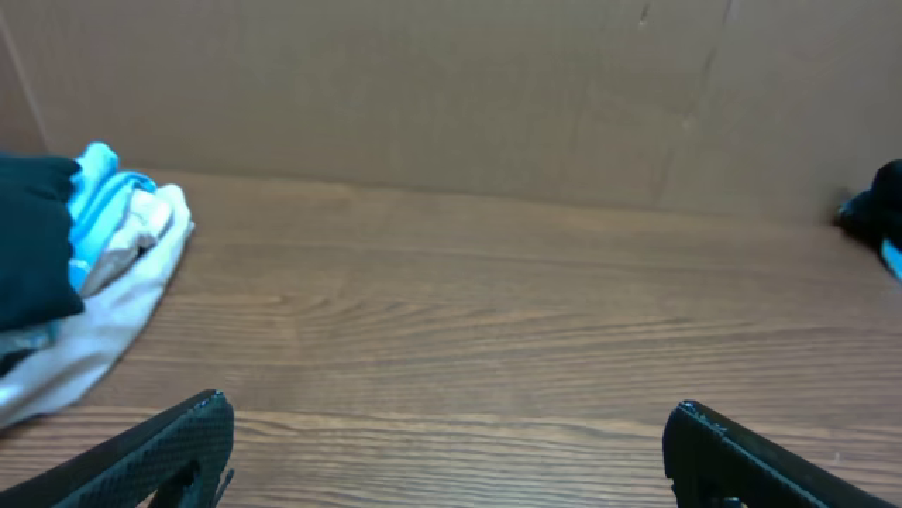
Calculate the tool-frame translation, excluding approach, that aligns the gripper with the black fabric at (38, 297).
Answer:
20.6 centimeters left; 4.6 centimeters down
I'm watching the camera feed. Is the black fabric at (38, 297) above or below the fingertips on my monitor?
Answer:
above
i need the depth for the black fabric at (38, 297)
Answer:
22.6 centimeters
